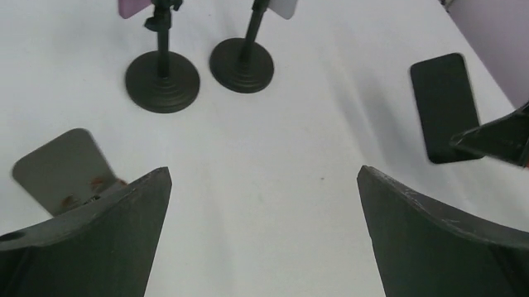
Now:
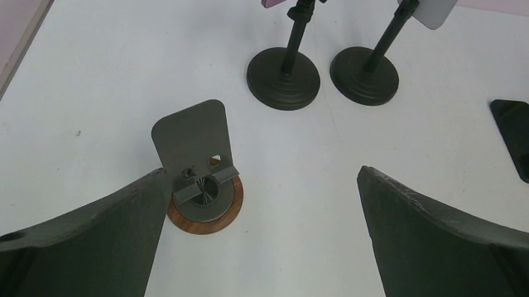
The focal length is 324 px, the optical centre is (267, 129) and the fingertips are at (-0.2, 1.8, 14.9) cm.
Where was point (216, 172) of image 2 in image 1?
[102, 191]
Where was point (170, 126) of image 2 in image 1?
[33, 164]
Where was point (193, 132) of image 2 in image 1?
[62, 163]
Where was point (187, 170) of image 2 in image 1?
[66, 199]
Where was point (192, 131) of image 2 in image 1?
[60, 162]
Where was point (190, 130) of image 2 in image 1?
[58, 162]
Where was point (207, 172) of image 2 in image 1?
[92, 194]
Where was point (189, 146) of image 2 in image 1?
[62, 177]
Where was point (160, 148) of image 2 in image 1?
[27, 186]
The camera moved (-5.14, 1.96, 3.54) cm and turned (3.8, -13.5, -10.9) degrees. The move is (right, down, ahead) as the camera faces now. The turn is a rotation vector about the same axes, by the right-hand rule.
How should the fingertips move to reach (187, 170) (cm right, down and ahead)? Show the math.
Match in image 1: (66, 199)
Lens distortion: small
Without the rotation = (66, 199) rotated by (-3.8, 13.5, 10.9) degrees = (148, 184)
Parallax in x = 148 - 187 = -39 px
Pixels from centre = 148 - 267 = -119 px
Depth = (focal length * move right - pixels from centre * move ahead) / parallax = (324 * (-5.14) - (-119) * 3.54) / (-39) = (-1665.36 - (-421.26)) / (-39) = -1244.1 / (-39) = 31.9 cm
Right of the camera = (x - centre x) * depth / focal length = (187 - 267) * 31.9 / 324 = -7.9 cm
Down from the camera = (y - centre y) * depth / focal length = (170 - 129) * 31.9 / 324 = 4.0 cm
From the fingertips = (right, down, depth) - fingertips = (-7.9, 4.0, 31.9) - (-0.2, 1.8, 14.9) = (-7.7, 2.2, 17.0) cm
Would the fingertips close on that exact spot? no
